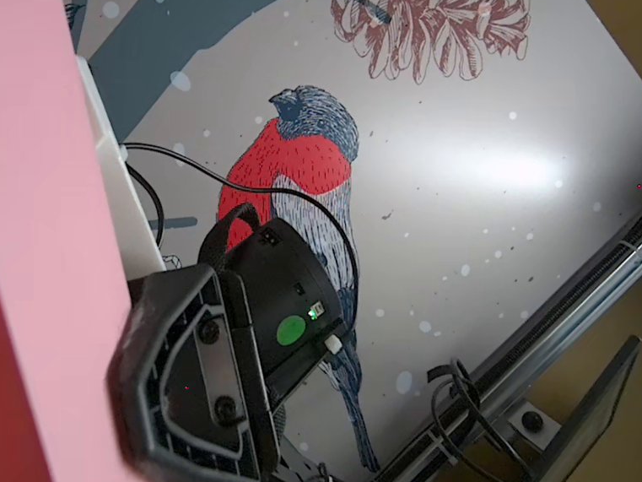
Input: At what distance from the camera does point column 526, row 252 appear?
A) 788.9 cm B) 363.6 cm C) 167.6 cm D) 77.3 cm
Output: D
Input: Determine whether point column 370, row 280 is positioned at a distance of less than 30 cm from the camera.
A) No B) Yes
Output: A
Input: Check whether point column 453, row 191 lies at a greater depth than point column 638, row 477.
A) No B) Yes
Output: A
Input: Give me the depth of point column 439, row 105.
A) 36.6 cm B) 270.2 cm C) 71.3 cm D) 138.8 cm
Output: C
